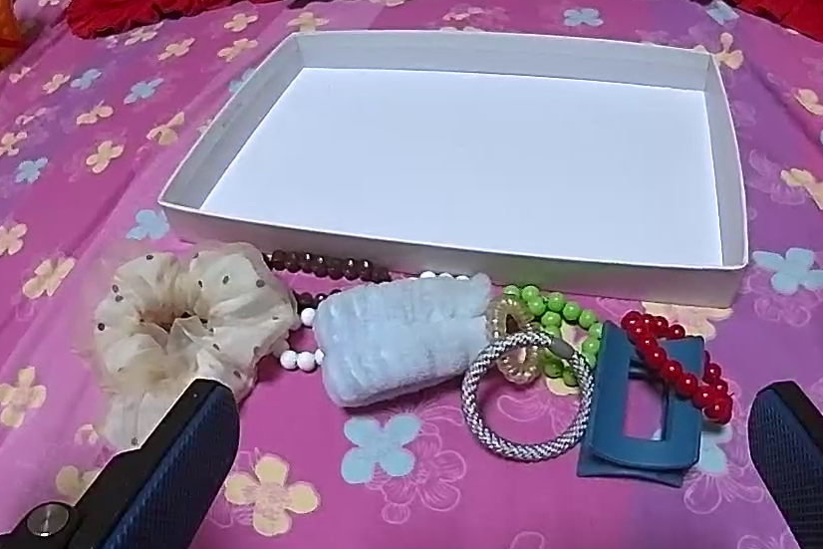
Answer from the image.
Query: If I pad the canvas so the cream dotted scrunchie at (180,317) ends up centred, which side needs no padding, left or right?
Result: right
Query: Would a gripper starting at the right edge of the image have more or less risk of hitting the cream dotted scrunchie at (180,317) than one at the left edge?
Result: less
